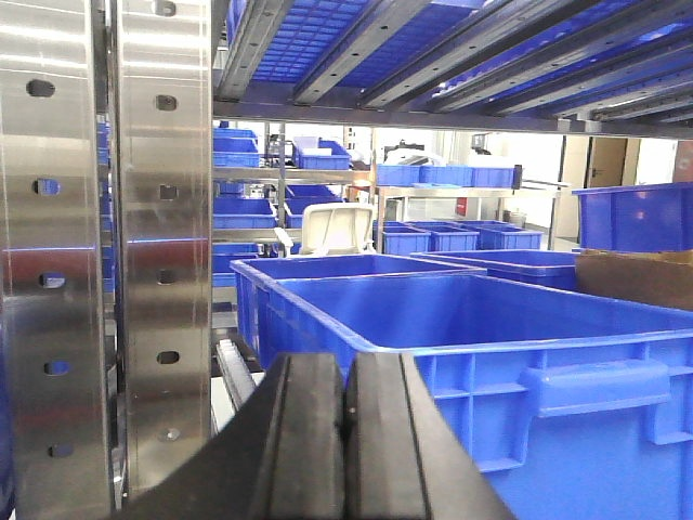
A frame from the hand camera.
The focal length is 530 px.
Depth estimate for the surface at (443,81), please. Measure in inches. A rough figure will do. 39 in.
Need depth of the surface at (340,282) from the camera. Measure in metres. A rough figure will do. 0.74 m.
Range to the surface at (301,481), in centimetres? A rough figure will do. 7 cm.
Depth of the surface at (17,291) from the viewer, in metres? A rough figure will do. 0.27 m.
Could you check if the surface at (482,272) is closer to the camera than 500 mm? No.
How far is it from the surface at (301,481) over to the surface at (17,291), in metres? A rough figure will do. 0.25 m.
